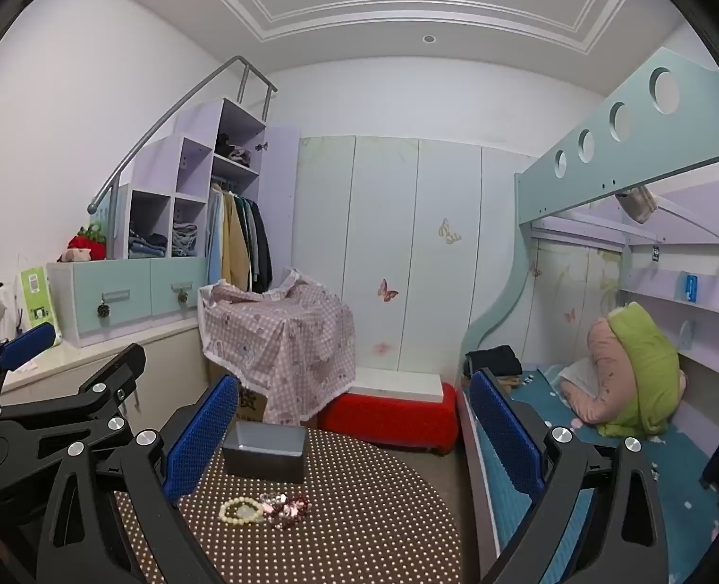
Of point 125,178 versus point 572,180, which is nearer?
point 572,180

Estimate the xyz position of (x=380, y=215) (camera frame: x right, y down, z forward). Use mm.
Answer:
(132, -470, 1760)

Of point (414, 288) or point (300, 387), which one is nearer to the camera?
point (300, 387)

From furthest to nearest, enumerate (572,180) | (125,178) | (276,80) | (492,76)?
(276,80) > (492,76) > (125,178) > (572,180)

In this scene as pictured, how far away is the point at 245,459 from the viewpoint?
41.3 centimetres

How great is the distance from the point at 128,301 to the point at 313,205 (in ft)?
4.182

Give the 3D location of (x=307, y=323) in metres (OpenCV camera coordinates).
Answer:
(-0.229, 0.139, 1.260)

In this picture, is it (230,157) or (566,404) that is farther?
(230,157)

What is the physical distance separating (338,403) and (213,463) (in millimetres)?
1139

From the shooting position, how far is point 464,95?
62.40 inches

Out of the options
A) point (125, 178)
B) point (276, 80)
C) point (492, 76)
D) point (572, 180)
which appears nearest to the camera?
point (572, 180)

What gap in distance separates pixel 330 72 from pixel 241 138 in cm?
84.6

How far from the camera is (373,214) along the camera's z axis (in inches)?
69.58

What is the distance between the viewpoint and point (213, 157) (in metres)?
1.306

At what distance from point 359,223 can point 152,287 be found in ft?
4.058

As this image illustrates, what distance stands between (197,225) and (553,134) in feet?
7.625

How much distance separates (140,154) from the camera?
1098mm

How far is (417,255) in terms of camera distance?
1742 millimetres

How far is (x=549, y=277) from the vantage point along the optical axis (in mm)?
1569

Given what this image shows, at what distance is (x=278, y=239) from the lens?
1.815 meters

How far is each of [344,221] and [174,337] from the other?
120.3 centimetres

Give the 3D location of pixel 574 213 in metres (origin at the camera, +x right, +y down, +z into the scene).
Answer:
(1.183, -0.431, 1.245)

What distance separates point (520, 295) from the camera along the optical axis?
1.620 m
